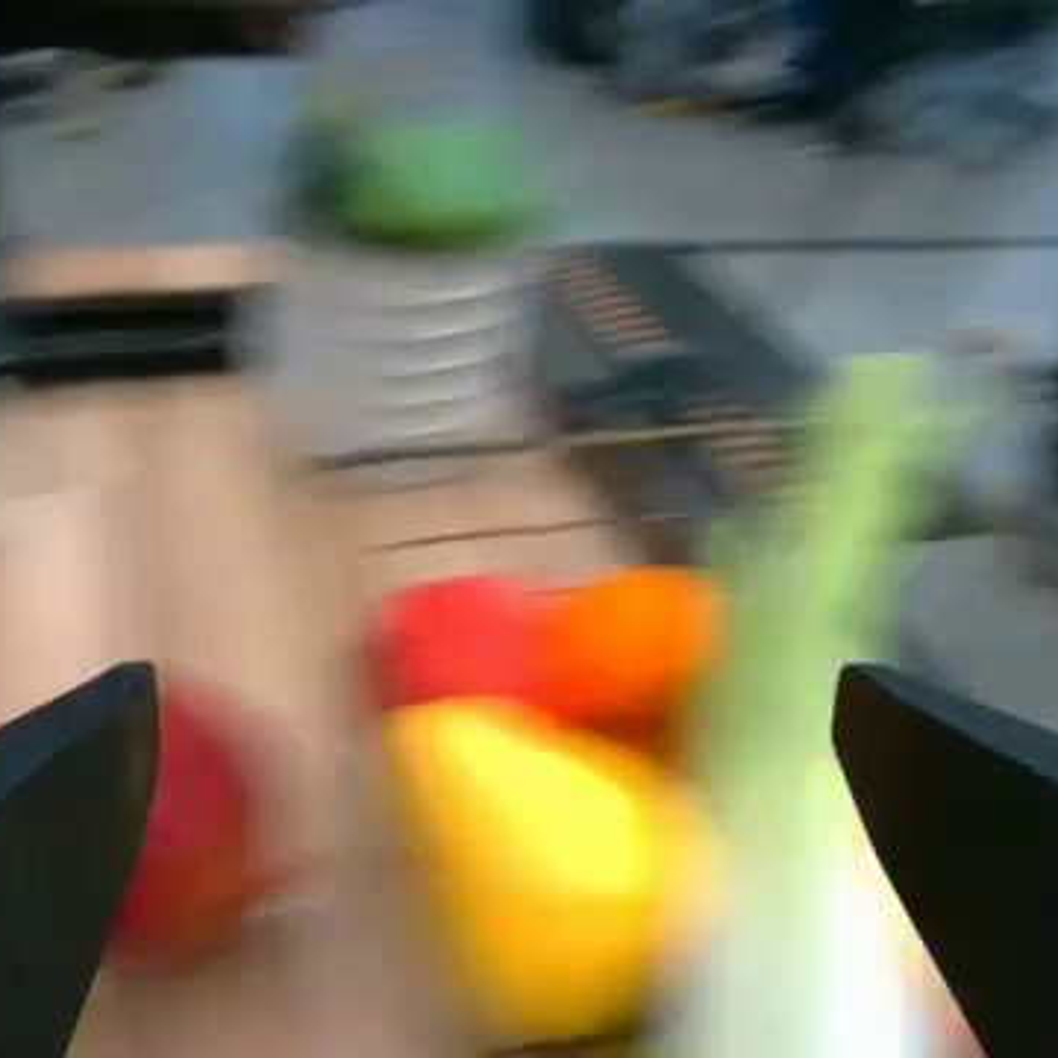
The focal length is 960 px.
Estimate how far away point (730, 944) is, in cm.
20.6
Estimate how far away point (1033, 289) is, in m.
2.731
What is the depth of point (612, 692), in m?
0.280
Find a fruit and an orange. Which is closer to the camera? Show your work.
Fruit: at (556, 827), depth ≈ 22.8 cm
Orange: at (627, 633), depth ≈ 29.2 cm
Compare the depths: 22.8 < 29.2
Closer to the camera: fruit
